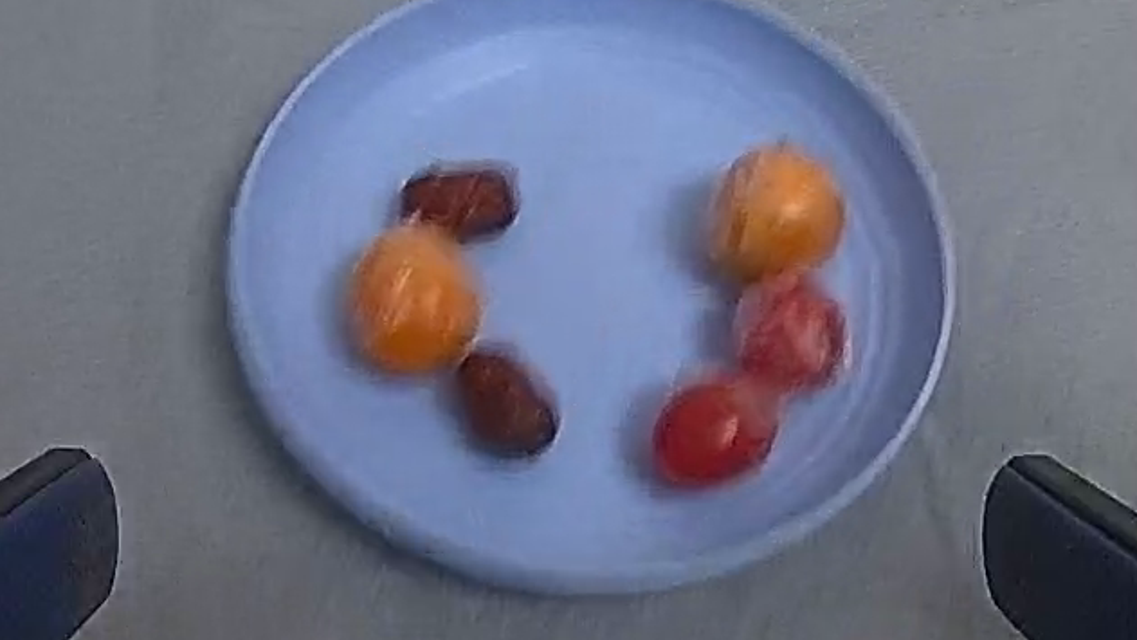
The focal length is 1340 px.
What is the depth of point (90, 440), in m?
0.345
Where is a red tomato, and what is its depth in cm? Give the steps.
Position in the image: (705, 429)
Edge pixels: (652, 452), (773, 411)
Span in the image = sqrt((773 - 652)**2 + (452 - 411)**2) = 128 px
Actual span ~ 3.2 cm
Distance from the camera = focal length * actual span / span in the image = 1340 * 3.2 / 128 = 33.5 cm
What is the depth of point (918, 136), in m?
0.414
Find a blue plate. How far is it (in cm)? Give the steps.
Position in the image: (310, 181)
Edge pixels: (222, 280), (952, 280)
Span in the image = 952 - 222 = 730 px
Actual span ~ 19.8 cm
Distance from the camera = focal length * actual span / span in the image = 1340 * 19.8 / 730 = 36.3 cm
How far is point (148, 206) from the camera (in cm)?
39.1
